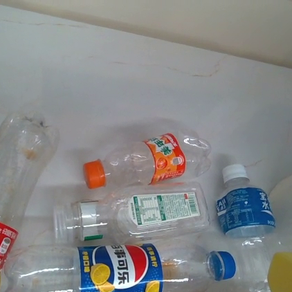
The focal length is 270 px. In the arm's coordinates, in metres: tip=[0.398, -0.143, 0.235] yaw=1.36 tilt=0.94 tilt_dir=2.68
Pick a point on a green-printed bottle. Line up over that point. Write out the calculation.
Green-printed bottle: at (135, 214)
Where the gripper would land: (73, 284)
Offset right in the image: about 0.055 m
Offset up in the image: about 0.066 m
Image right, in the arm's axes = (cos(yaw), sin(yaw)) = (cos(1.36), sin(1.36)) = (0.209, 0.978)
Image up, in the arm's axes = (-sin(yaw), cos(yaw)) = (-0.978, 0.209)
Move = offset right * image right + offset up * image up = 0.055 * (0.209, 0.978) + 0.066 * (-0.978, 0.209) = (-0.053, 0.068) m
New position = tip + move = (0.398, -0.143) + (-0.053, 0.068) = (0.345, -0.075) m
Distance to move = sqrt((-0.053)^2 + 0.068^2) = 0.086 m
Already lined up (within 0.02 m)? 0.086 >= 0.02, so no
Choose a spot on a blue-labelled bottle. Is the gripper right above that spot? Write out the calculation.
Blue-labelled bottle: at (120, 276)
Where the gripper would land: (73, 284)
Offset right in the image: about 0.040 m
Offset up in the image: about 0.008 m
Image right, in the arm's axes = (cos(yaw), sin(yaw)) = (cos(1.36), sin(1.36)) = (0.209, 0.978)
Image up, in the arm's axes = (-sin(yaw), cos(yaw)) = (-0.978, 0.209)
Move = offset right * image right + offset up * image up = 0.040 * (0.209, 0.978) + 0.008 * (-0.978, 0.209) = (0.001, 0.041) m
New position = tip + move = (0.398, -0.143) + (0.001, 0.041) = (0.399, -0.102) m
Distance to move = sqrt(0.001^2 + 0.041^2) = 0.041 m
Lined up (within 0.02 m)? 0.041 >= 0.02, so no
